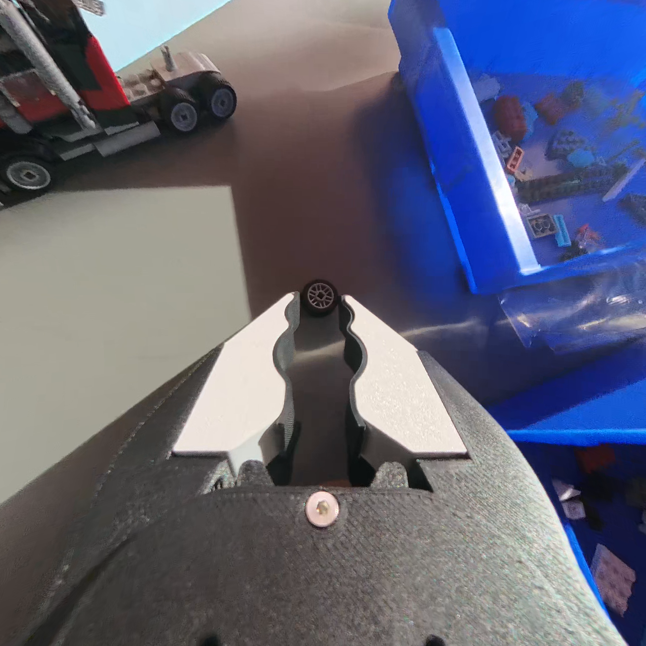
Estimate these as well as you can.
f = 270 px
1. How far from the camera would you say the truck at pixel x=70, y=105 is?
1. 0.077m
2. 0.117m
2
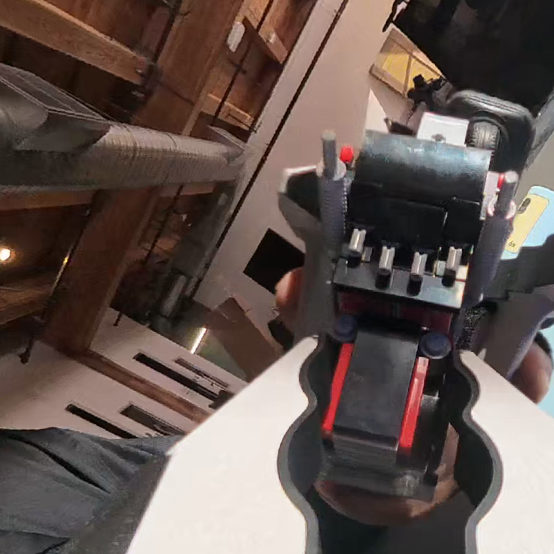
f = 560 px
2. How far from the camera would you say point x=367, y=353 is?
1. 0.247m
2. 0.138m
2
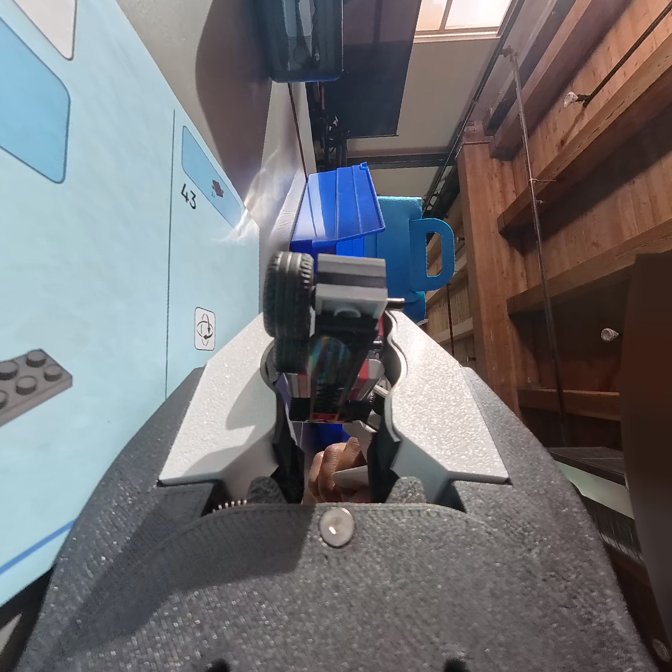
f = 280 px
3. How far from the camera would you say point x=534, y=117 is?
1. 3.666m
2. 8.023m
1
